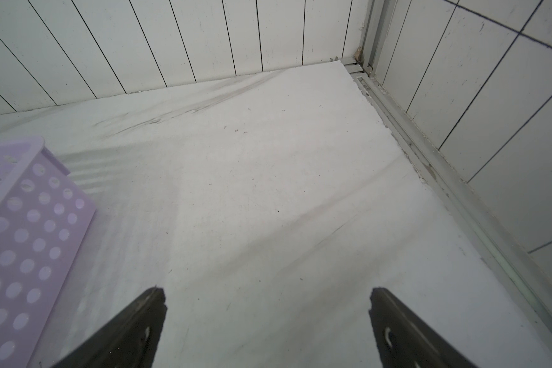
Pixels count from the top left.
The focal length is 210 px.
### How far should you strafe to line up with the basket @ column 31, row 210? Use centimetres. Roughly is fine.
Something like 17 centimeters left.

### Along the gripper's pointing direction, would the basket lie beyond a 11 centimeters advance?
no

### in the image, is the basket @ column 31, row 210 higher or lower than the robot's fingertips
In the image, the basket @ column 31, row 210 appears higher than the robot's fingertips.

